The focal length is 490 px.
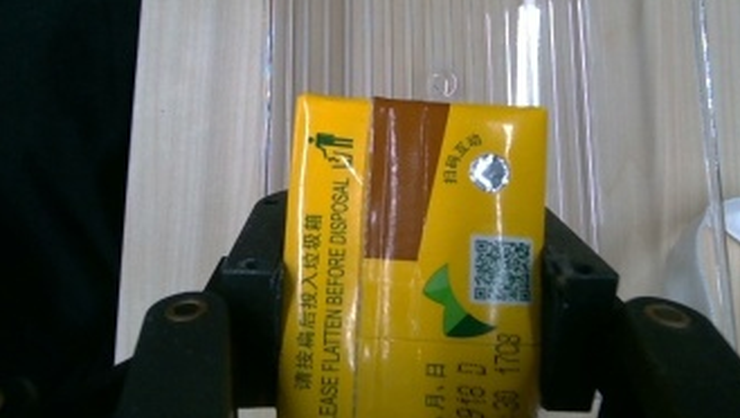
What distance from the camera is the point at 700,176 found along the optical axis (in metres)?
0.252

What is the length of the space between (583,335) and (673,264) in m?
0.210

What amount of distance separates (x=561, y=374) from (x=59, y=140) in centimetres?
30.1

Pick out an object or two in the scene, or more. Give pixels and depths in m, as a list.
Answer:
- yellow carton [412,284]: 0.077 m

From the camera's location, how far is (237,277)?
0.072 meters

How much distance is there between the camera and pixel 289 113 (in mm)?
232

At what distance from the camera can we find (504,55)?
0.247 m

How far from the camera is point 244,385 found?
77 millimetres

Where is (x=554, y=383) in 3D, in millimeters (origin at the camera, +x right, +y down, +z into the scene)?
(28, 27, 77)

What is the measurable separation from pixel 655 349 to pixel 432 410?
0.032 m

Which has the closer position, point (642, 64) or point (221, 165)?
point (221, 165)

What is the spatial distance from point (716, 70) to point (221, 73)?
0.253m

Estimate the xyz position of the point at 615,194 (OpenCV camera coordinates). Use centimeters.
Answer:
(12.1, -0.7, 24.7)

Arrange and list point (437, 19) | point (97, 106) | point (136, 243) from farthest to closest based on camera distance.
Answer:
point (97, 106)
point (437, 19)
point (136, 243)

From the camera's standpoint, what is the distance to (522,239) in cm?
7.8

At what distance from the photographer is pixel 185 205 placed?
225 mm

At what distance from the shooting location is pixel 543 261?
78 mm

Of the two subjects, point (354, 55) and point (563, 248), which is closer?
point (563, 248)
